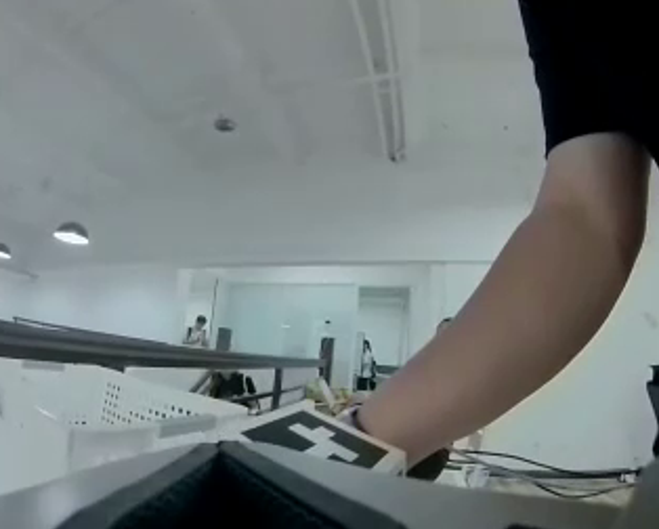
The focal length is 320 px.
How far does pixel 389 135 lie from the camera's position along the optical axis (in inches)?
140.20

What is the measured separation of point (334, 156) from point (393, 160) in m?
0.73

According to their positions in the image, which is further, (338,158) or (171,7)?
(338,158)

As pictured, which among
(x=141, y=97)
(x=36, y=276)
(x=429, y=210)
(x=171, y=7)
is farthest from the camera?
(x=36, y=276)

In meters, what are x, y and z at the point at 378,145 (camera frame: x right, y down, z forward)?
(0.655, -1.455, 4.020)

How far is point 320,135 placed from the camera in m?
3.85

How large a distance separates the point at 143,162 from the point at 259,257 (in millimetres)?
2248

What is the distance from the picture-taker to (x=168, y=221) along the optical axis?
4310mm

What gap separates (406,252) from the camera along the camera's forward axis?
3728 mm

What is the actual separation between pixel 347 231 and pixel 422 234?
0.85 meters

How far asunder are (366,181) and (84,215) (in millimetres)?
4972

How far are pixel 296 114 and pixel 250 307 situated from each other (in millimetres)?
3486

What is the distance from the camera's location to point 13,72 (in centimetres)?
196.0

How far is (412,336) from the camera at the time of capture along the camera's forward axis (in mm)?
5280

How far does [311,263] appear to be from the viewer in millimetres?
3878

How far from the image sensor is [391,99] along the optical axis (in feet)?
9.80

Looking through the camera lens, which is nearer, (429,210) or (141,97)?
(141,97)

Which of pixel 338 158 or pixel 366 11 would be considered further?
pixel 338 158

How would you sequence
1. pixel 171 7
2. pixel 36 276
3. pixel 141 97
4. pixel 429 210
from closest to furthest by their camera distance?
pixel 171 7
pixel 141 97
pixel 429 210
pixel 36 276

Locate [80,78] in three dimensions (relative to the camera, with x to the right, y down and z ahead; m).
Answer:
(-2.426, -2.086, 2.382)

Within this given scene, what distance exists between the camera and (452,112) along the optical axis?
3313 mm

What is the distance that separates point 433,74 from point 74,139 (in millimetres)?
4323

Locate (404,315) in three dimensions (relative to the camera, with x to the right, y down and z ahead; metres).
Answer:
(1.343, 0.899, 5.896)
